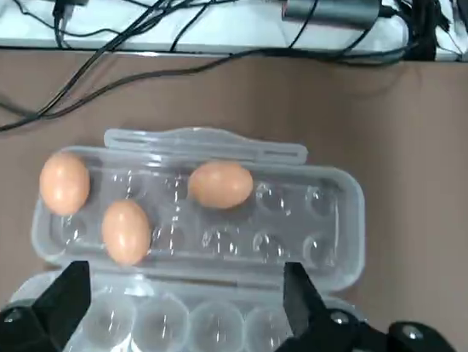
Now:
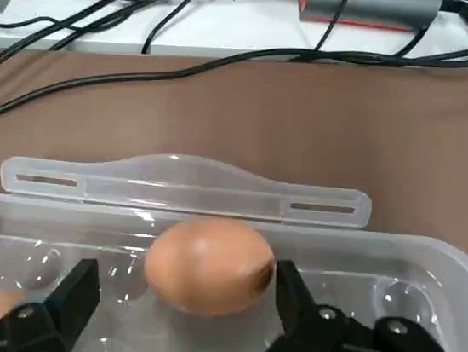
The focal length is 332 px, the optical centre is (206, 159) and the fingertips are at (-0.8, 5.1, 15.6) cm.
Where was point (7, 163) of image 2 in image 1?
[107, 132]
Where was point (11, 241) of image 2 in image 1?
[113, 173]
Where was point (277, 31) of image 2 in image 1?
[266, 30]
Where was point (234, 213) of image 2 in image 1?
[232, 156]
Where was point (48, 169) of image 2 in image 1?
[129, 134]
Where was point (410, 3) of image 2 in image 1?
[357, 13]
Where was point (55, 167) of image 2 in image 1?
[133, 133]
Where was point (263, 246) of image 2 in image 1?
[245, 176]
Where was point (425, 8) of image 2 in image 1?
[367, 16]
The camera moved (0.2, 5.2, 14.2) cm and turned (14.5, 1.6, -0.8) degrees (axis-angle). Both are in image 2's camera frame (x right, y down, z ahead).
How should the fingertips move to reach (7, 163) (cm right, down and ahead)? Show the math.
In image 1: (107, 132)
Lens distortion: small
Corrected for the turn = (107, 132) rotated by (-14.5, -1.6, 0.8) degrees = (95, 215)
Shift in x = 95 - 7 = 88 px
Pixels from centre = 95 - 206 = -111 px
Depth = (focal length · move right - pixels from centre · move ahead) / shift = (332 · 0.2 - (-111) · 14.2) / 88 = (66.4 - (-1576.2)) / 88 = 1642.6 / 88 = 18.7 cm
Right of the camera = (x - centre x) · depth / focal length = (7 - 206) · 18.7 / 332 = -11.2 cm
Down from the camera = (y - centre y) · depth / focal length = (163 - 159) · 18.7 / 332 = 0.2 cm
Offset = (right, down, depth) - fingertips = (-11.2, 0.2, 18.7) - (-0.8, 5.1, 15.6) = (-10.4, -4.9, 3.1) cm
Would closing now pinch that exact spot? no
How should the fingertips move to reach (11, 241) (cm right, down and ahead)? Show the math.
In image 1: (113, 173)
Lens distortion: small
Corrected for the turn = (113, 173) rotated by (-14.5, -1.6, 0.8) degrees = (98, 259)
Shift in x = 98 - 11 = 87 px
Pixels from centre = 98 - 206 = -108 px
Depth = (focal length · move right - pixels from centre · move ahead) / shift = (332 · 0.2 - (-108) · 14.2) / 87 = (66.4 - (-1533.6)) / 87 = 1600 / 87 = 18.4 cm
Right of the camera ≈ -11.0 cm
Down from the camera ≈ 4.6 cm
Offset = (right, down, depth) - fingertips = (-11.0, 4.6, 18.4) - (-0.8, 5.1, 15.6) = (-10.2, -0.5, 2.8) cm
Would closing now pinch that exact spot? no
